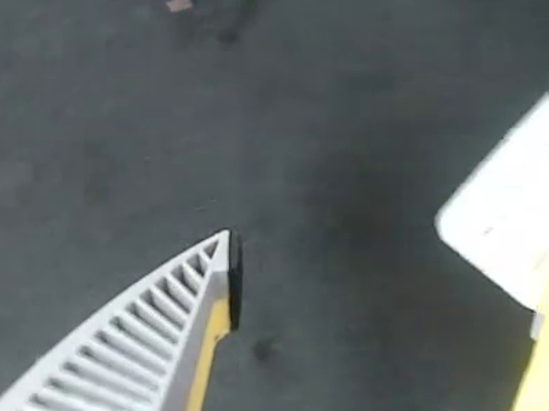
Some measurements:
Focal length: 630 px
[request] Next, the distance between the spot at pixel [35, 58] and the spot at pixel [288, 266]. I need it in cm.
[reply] 9 centimetres
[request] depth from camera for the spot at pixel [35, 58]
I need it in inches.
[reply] 7 inches
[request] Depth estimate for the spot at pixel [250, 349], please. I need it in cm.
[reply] 16 centimetres
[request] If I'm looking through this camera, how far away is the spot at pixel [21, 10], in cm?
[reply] 18 centimetres
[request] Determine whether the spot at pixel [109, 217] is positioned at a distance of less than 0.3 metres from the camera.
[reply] yes
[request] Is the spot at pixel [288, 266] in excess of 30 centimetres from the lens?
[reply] no
